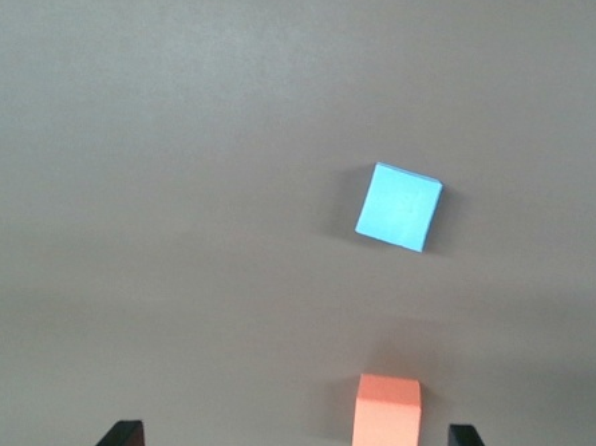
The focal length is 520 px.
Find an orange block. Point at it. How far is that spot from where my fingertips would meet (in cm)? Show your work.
Where the fingertips would meet: pixel (301, 435), depth ~ 16.4 cm
Orange block: pixel (387, 419), depth ~ 48.8 cm
Ahead = object depth - fingertip depth = 48.8 - 16.4 = 32.4 cm
Right of the fingertips ~ 6.0 cm
Down from the fingertips ~ 10.3 cm
Total distance = sqrt(ahead**2 + right**2 + down**2) = sqrt(32.4**2 + 6.0**2 + 10.3**2) = 34.5 cm
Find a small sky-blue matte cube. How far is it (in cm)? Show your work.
Location: (402, 198)
Edges: (388, 241), (410, 172)
Size in pixels = sqrt((410 - 388)**2 + (241 - 172)**2) = 72 px
Actual size ~ 6.3 cm
Depth = focal length * actual size / size in pixels = 520 * 6.3 / 72 = 45.5 cm
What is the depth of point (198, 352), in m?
0.561
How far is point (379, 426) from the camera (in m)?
0.490
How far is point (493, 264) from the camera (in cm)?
50.5
